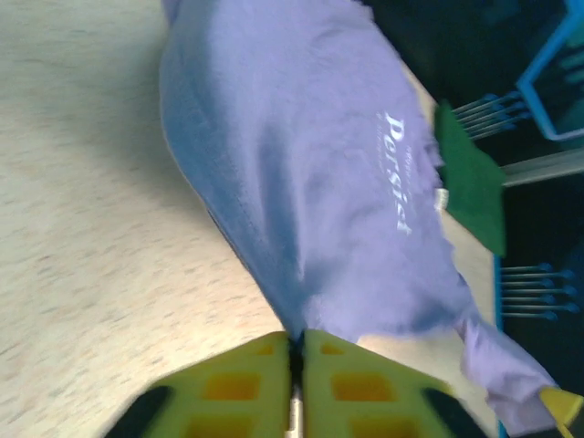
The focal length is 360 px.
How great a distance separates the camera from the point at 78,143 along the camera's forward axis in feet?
0.87

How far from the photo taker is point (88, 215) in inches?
10.28

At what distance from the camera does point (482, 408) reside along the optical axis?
659 mm

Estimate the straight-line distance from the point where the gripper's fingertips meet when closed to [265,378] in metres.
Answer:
0.03

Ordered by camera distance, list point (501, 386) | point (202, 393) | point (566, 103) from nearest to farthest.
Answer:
point (202, 393), point (501, 386), point (566, 103)

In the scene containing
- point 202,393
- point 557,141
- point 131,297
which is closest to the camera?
point 202,393

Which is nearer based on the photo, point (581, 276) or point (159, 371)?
point (159, 371)

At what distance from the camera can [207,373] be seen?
67 mm

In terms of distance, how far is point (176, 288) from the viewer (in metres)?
0.30

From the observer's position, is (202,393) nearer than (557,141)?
Yes

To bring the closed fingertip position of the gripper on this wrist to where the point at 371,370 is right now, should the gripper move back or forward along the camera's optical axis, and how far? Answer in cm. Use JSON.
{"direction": "back", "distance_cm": 2.4}

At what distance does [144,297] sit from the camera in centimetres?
28.0

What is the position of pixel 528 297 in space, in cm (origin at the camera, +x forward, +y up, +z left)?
(79.6, -17.8, -53.6)

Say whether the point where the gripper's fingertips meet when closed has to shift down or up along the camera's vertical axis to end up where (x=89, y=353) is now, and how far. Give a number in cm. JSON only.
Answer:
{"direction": "down", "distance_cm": 6.1}

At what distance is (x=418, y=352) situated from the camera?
538 millimetres

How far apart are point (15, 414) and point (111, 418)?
0.190 ft

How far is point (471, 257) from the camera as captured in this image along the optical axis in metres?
0.74

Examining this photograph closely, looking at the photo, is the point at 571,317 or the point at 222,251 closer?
the point at 222,251

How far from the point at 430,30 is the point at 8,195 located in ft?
2.19

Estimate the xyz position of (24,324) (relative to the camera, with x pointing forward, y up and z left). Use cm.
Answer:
(22.6, -6.8, 17.2)

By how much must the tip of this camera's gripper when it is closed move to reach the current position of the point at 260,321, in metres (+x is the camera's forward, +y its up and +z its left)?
(0.258, -0.068, 0.032)

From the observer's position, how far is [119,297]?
266 millimetres

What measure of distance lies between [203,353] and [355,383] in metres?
0.27

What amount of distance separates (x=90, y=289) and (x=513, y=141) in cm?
92.1

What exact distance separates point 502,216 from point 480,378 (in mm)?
559

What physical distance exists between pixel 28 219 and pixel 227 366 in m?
0.23

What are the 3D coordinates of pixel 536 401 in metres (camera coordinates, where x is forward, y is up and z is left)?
(0.406, -0.211, -0.282)
